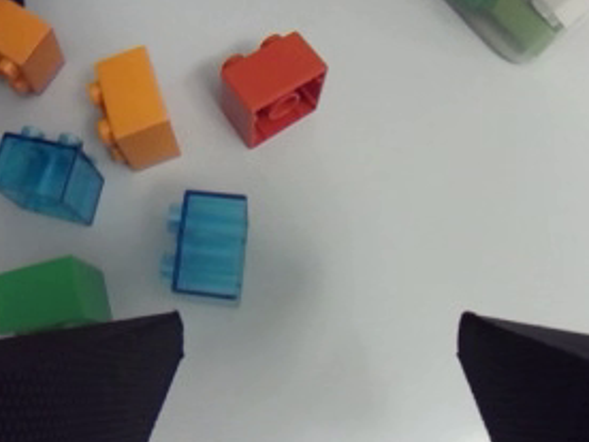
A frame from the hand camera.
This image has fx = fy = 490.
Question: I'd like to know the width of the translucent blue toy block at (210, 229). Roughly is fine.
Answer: 2 centimetres

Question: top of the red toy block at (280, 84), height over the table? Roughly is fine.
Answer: 3 centimetres

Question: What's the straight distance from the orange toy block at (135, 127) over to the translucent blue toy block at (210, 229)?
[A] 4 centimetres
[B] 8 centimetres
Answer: [A] 4 centimetres

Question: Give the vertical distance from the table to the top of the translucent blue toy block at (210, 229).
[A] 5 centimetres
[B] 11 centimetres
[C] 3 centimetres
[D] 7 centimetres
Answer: [C] 3 centimetres

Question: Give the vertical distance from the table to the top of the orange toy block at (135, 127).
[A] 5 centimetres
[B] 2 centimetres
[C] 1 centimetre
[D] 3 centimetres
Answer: [D] 3 centimetres

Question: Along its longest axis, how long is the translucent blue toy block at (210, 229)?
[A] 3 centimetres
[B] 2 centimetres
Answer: [A] 3 centimetres

